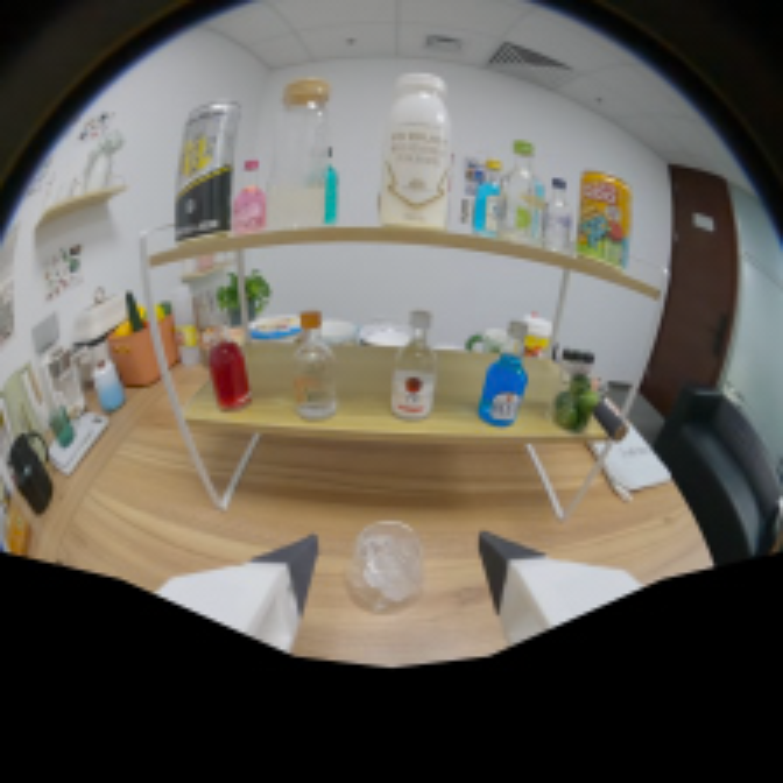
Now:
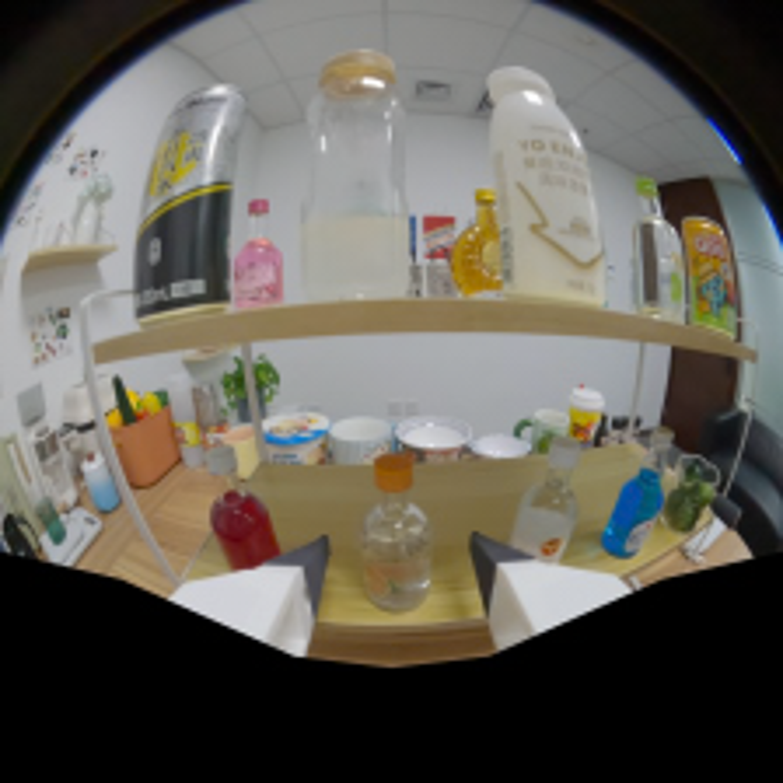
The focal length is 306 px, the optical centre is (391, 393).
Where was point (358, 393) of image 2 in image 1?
[345, 308]
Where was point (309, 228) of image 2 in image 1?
[270, 195]
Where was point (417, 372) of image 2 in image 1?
[403, 291]
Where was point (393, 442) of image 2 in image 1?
[357, 340]
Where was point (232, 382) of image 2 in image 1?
[226, 295]
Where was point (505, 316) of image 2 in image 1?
[351, 234]
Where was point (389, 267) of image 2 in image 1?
[309, 212]
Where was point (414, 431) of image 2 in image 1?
[376, 334]
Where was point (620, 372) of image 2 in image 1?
[605, 320]
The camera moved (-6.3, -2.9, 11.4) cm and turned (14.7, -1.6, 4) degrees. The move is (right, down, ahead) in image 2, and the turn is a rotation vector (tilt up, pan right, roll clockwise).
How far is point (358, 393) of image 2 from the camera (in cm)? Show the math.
Match in image 1: (345, 308)
Lens distortion: small
Without the rotation = (345, 308) rotated by (-14.7, 1.6, -4) degrees = (352, 392)
Disparity in x = 352 − 358 = -6 px, too small to triangulate
Depth by eye ≈ 204.6 cm
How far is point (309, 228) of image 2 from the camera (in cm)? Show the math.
Match in image 1: (270, 195)
Lens distortion: too large to triangulate
Depth by eye ≈ 10.0 cm
